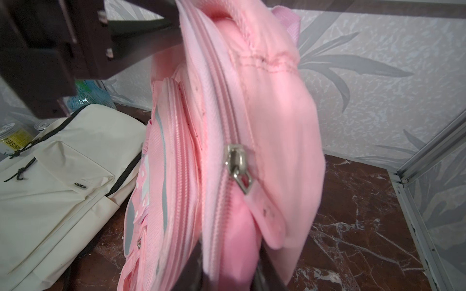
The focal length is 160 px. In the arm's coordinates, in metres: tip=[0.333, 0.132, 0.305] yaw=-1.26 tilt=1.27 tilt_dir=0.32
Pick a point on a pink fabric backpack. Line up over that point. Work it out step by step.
Pink fabric backpack: pixel (228, 189)
Spot straight below the gripper: (228, 240)
Gap right in the image ≈ 0.000 m
Gap up in the image ≈ 0.004 m
Image right, in the arm's axes = (cos(yaw), sin(yaw)) = (cos(-1.26), sin(-1.26)) = (0.306, -0.952)
Image up, in the arm's axes = (-sin(yaw), cos(yaw)) = (0.952, 0.306)
Move = gap right × image right + gap up × image up = 0.000 × (0.306, -0.952) + 0.004 × (0.952, 0.306) = (0.004, 0.001) m
New position = tip + move = (0.333, 0.132) + (0.004, 0.001) = (0.337, 0.133) m
Distance to move = √(0.004² + 0.001²) = 0.004 m
Lined up already (within 0.02 m)? 0.004 < 0.02, so yes
